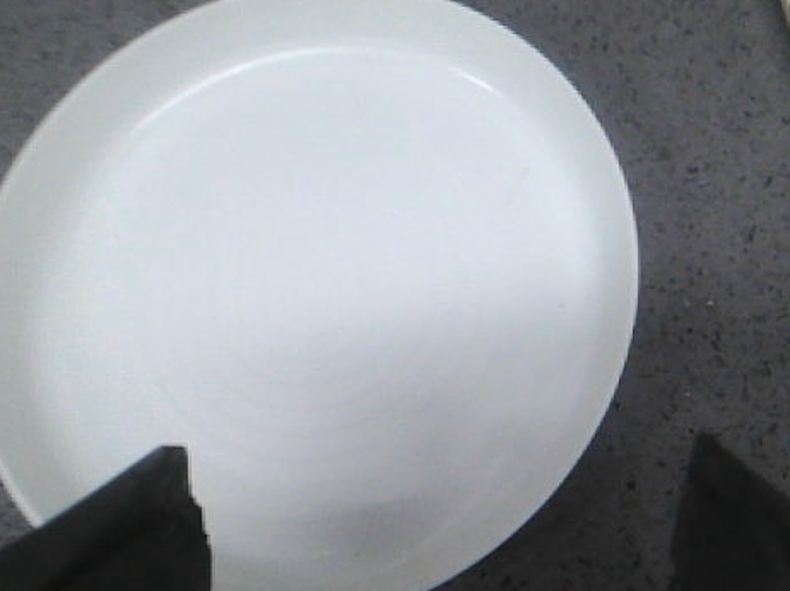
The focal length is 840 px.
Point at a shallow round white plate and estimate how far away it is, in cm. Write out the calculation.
Position in the image: (303, 289)
Endpoints: (28, 142), (584, 451)
Size in pixels = √((584 - 28)² + (451 - 142)²) = 636 px
Real size ≈ 17.8 cm
Distance from the camera = focal length × real size / size in pixels = 840 × 17.8 / 636 = 23.5 cm
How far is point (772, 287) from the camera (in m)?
0.232
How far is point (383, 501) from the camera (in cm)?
22.3
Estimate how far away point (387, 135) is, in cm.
25.4
